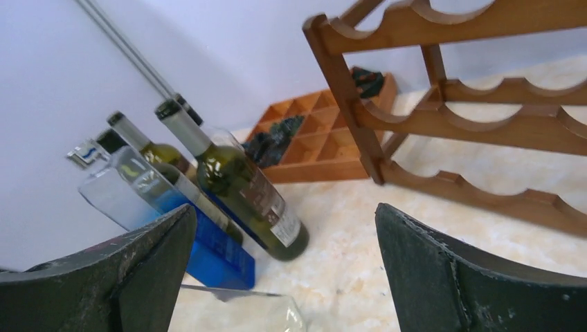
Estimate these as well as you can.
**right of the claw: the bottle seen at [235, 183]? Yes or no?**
no

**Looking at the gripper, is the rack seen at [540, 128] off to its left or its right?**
The answer is right.

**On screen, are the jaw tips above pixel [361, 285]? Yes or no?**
Yes.

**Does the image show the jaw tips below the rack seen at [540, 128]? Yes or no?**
Yes.

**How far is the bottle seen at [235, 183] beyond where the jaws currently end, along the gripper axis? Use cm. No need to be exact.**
The bottle seen at [235, 183] is 15 centimeters ahead.

